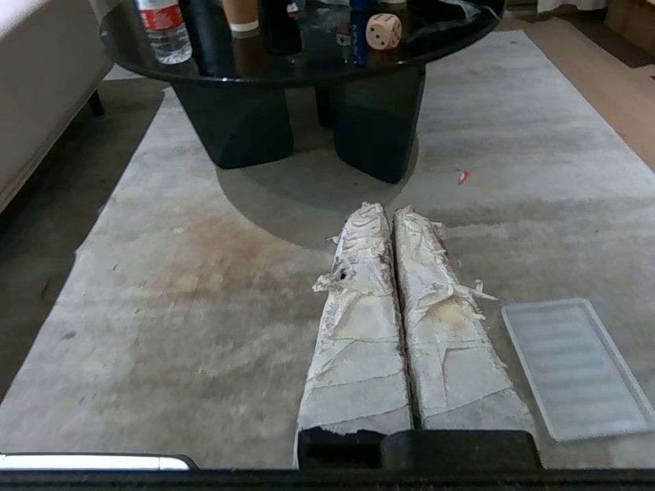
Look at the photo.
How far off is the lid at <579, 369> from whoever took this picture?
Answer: around 0.774 meters
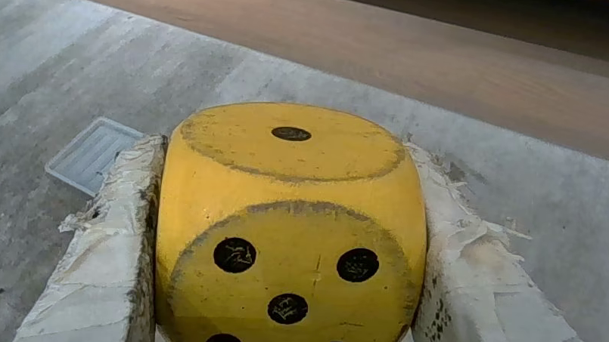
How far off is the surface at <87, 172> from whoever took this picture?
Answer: around 0.972 meters
